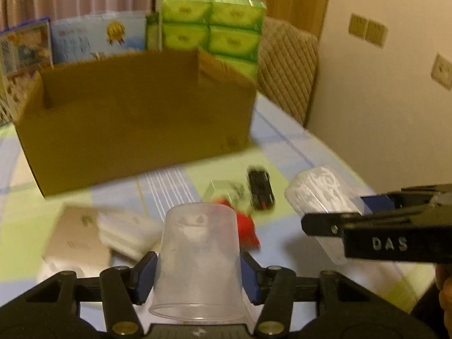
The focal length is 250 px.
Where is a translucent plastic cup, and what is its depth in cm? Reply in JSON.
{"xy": [198, 277], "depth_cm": 12.5}
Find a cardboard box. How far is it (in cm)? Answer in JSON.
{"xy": [118, 116], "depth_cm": 27.6}
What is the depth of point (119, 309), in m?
0.07
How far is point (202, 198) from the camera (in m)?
0.34
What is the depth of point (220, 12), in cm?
48.7
